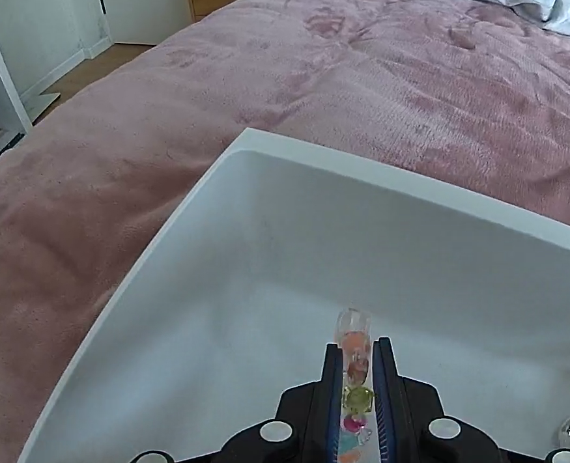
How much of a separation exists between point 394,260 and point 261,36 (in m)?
0.371

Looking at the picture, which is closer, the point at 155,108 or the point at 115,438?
the point at 115,438

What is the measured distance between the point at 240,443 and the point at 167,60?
1.342 ft

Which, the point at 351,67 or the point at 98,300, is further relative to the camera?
the point at 351,67

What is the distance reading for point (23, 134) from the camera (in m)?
1.295

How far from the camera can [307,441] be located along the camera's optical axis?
72mm

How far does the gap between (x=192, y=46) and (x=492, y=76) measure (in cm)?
35.4

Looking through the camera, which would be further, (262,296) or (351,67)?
(351,67)

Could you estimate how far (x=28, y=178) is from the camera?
0.898 feet

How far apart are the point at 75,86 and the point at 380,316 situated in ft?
6.683

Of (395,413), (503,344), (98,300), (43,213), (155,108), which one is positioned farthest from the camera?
(155,108)

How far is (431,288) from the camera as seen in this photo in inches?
7.23

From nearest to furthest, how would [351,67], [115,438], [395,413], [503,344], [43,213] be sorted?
[395,413]
[115,438]
[503,344]
[43,213]
[351,67]

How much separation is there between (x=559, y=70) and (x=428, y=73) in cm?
23.6

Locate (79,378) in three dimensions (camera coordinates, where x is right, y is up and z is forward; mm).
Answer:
(-67, -44, 109)

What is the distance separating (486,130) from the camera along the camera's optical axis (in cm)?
34.2

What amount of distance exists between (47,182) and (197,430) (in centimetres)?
21.4

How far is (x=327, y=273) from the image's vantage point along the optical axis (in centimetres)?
21.1

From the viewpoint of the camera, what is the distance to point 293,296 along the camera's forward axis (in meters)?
0.234

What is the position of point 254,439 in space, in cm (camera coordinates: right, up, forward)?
(-0.7, -4.0, 7.0)

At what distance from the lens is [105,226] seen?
255mm

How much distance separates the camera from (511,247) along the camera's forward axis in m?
0.144

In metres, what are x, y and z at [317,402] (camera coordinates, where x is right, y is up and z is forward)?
(0.006, -0.038, 0.084)
